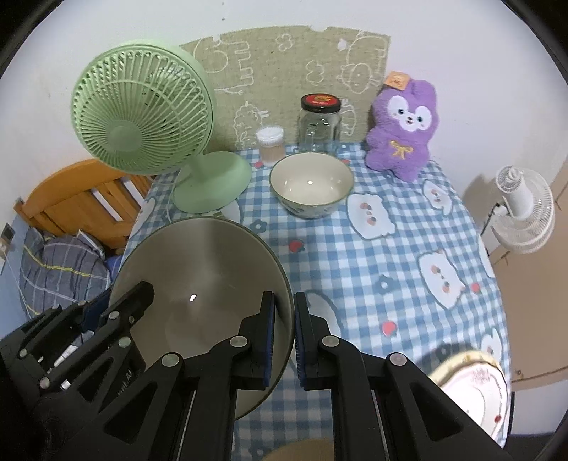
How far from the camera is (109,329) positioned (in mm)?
84

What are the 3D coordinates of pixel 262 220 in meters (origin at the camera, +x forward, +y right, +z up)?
(0.365, -0.033, 0.039)

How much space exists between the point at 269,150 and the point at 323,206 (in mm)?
194

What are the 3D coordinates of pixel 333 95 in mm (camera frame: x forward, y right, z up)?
(363, 104, 304)

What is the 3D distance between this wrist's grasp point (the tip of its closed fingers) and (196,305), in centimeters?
7.6

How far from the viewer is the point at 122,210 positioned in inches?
22.84

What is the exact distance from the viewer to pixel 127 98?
0.146 metres

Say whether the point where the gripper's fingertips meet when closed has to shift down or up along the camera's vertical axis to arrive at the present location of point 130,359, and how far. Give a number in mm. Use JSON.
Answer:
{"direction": "down", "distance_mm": 17}

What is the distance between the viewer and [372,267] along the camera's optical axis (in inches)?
11.96

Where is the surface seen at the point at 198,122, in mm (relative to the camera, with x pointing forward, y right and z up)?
(220, -100, 146)

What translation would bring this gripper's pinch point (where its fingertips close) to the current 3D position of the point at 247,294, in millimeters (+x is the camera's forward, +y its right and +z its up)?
(18, -25, 1)

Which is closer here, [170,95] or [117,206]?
[170,95]

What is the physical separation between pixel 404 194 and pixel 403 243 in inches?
4.63

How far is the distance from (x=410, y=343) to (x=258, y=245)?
0.257 metres

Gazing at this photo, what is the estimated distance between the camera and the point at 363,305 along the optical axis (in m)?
0.277

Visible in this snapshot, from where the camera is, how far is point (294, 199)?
1.137 ft

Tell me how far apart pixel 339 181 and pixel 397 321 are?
230mm

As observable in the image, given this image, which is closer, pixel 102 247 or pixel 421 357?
pixel 421 357

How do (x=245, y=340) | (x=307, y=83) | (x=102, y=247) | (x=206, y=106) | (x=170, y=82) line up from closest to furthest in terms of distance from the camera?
(x=245, y=340), (x=170, y=82), (x=206, y=106), (x=307, y=83), (x=102, y=247)

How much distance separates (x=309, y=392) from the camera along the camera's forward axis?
0.730ft

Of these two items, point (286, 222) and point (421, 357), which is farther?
point (286, 222)

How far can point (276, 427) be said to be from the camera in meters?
0.199

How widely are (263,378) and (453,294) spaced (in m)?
0.346

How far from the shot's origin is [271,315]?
9.5 cm

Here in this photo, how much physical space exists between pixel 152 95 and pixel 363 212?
0.351 m

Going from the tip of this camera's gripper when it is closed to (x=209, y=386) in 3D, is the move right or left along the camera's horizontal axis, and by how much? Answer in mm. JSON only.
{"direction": "left", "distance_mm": 24}

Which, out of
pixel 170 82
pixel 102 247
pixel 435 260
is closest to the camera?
pixel 170 82
